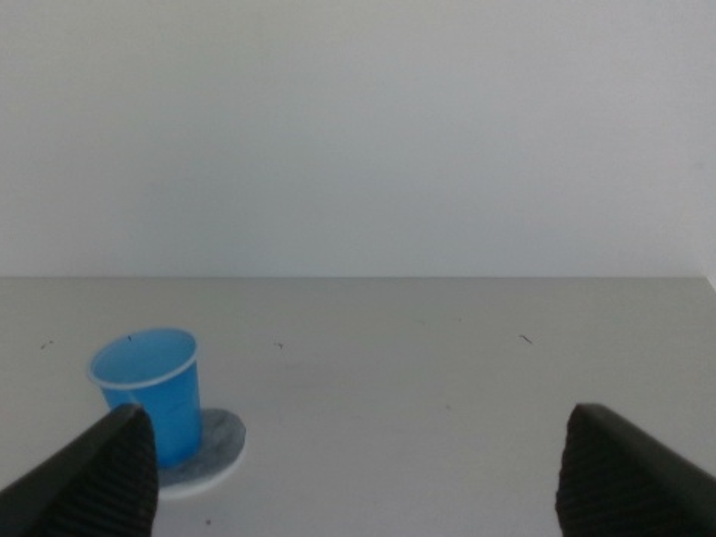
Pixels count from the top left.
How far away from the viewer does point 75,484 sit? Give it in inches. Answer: 3.3 inches
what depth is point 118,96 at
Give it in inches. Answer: 24.5 inches
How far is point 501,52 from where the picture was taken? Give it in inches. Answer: 22.9 inches
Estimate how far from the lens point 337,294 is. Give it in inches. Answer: 26.3 inches
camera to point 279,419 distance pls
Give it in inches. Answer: 19.6 inches
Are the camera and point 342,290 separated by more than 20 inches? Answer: Yep
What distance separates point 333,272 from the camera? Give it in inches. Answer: 27.5 inches
